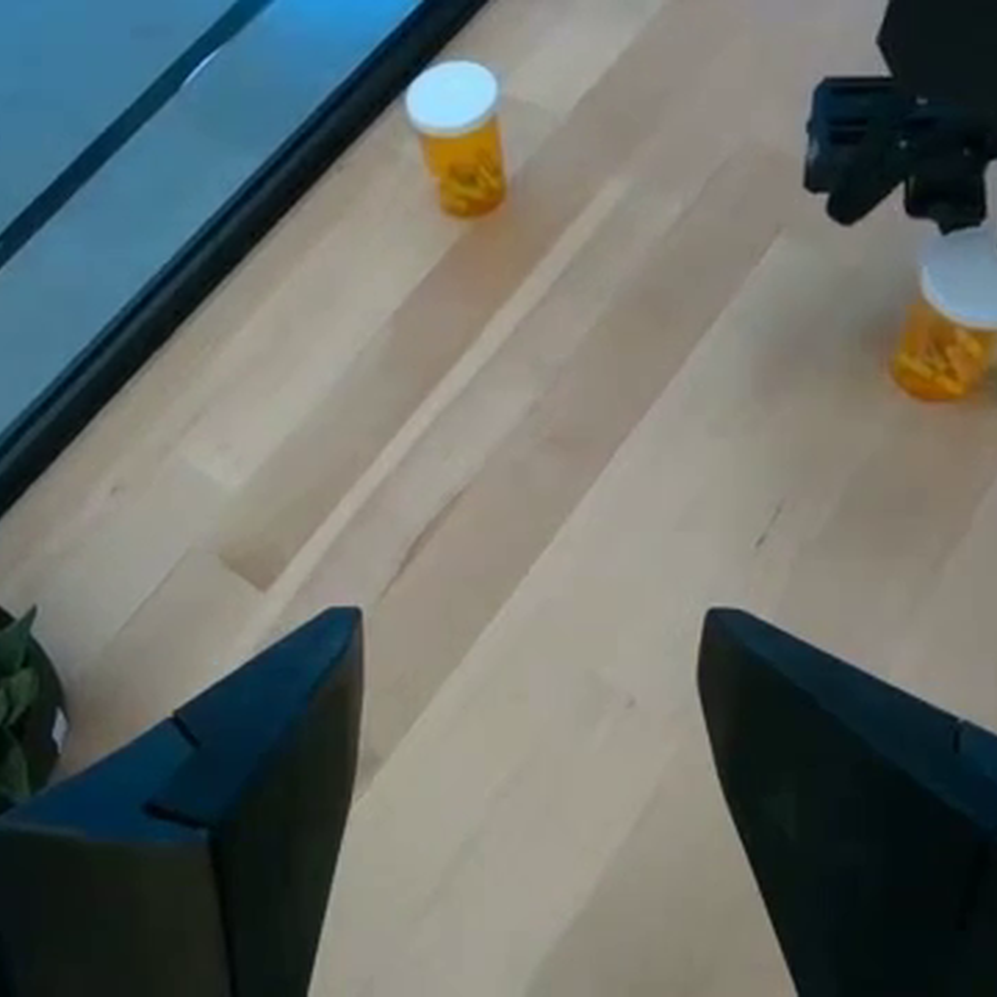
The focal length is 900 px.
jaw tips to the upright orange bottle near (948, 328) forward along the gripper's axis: 26.7 cm
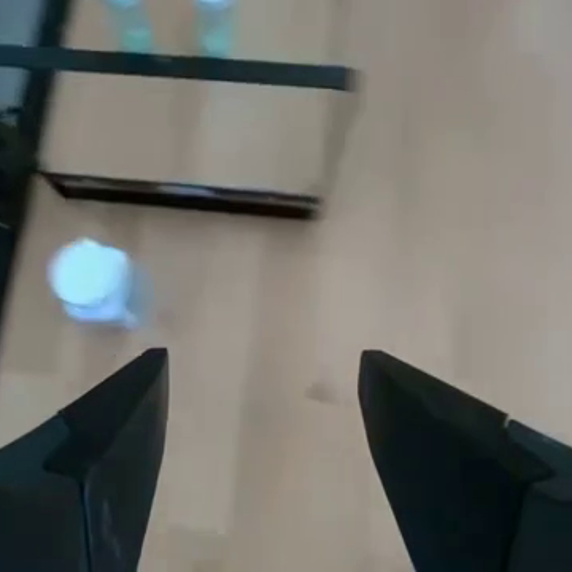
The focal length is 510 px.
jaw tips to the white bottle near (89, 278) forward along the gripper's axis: 19.2 cm
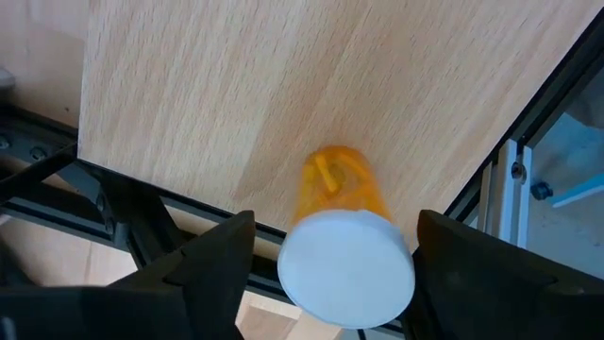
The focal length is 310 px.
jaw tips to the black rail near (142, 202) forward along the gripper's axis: 5.7 cm
